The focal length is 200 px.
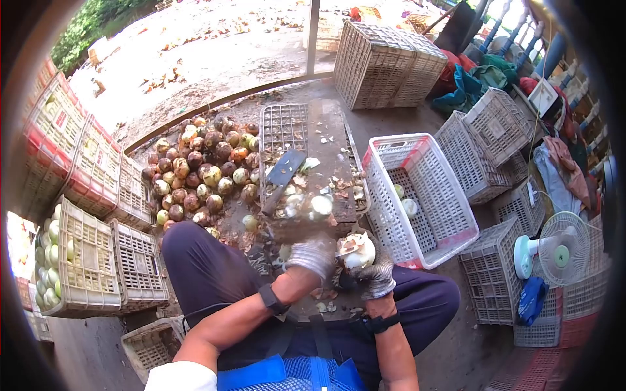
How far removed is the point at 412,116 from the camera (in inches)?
47.63

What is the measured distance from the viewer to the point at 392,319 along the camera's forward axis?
0.332 metres

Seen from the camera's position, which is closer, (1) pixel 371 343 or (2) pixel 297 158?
(1) pixel 371 343

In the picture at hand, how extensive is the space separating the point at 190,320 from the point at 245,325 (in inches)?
6.18

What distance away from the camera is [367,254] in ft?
1.169

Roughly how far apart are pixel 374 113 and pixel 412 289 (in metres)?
1.094

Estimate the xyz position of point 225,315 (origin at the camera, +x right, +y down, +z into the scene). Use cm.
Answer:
(-15.4, 19.6, 29.9)

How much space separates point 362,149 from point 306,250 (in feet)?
2.715

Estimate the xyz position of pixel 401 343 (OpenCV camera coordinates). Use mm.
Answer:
(182, 280, 308)

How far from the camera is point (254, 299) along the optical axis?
329 mm

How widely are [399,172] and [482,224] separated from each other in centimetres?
172.3

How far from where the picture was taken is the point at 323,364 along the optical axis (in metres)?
0.252

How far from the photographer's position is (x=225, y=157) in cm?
89.1

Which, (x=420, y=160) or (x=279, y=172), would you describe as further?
(x=420, y=160)

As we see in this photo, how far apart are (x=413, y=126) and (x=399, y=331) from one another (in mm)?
1294

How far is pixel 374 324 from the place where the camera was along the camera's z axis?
1.128 ft

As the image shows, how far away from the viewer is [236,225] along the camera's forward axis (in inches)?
32.90

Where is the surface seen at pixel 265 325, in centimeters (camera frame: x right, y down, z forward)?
(-10.8, 28.0, 40.1)

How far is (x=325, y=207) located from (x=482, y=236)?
41.48 inches

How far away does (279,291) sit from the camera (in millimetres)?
341

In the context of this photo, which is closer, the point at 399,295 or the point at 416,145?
the point at 399,295

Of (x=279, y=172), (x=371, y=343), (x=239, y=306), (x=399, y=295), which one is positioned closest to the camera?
(x=239, y=306)

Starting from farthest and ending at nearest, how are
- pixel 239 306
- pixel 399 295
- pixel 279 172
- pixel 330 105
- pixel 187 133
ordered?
pixel 187 133, pixel 330 105, pixel 279 172, pixel 399 295, pixel 239 306
